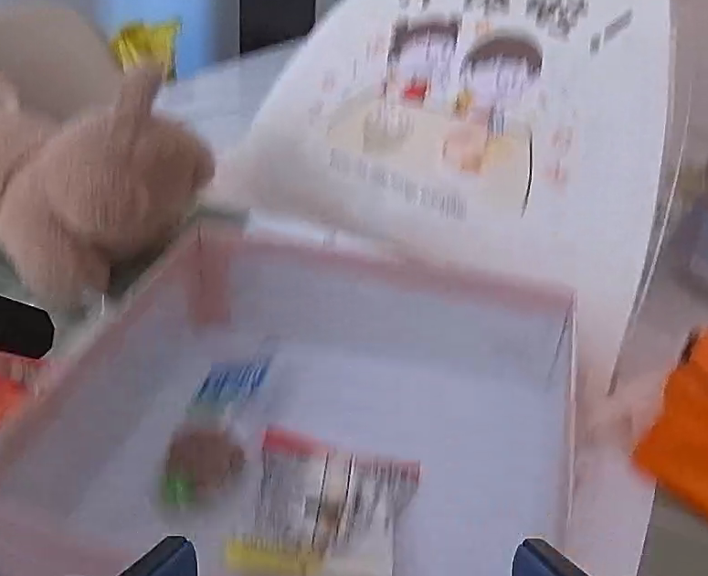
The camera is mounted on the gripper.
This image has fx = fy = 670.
- Quick one: depth of the spot at pixel (582,271)?
- Around 34.9 centimeters
- Looking at this photo, what's the depth of the spot at pixel (131,450)?
- Around 29.1 centimeters
- What's the camera depth reading for the spot at pixel (253,255)?
- Around 34.7 centimeters
- Can you tell how far the spot at pixel (14,425) is from the camera?
- Around 21.4 centimeters
- The spot at pixel (362,145) — depth?
- Around 45.6 centimeters
- how far away is the spot at pixel (109,232) from the camera in this shot
- Around 36.9 centimeters
- Estimate the distance from the camera to the spot at pixel (467,202).
- Around 40.1 centimeters
